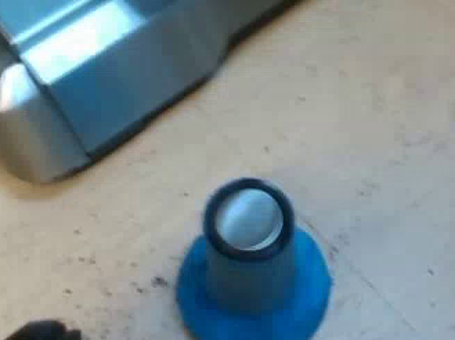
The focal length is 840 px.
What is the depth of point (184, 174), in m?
0.301
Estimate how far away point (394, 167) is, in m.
0.309
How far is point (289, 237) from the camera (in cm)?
22.2
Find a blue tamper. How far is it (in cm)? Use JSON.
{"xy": [253, 275], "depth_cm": 22.7}
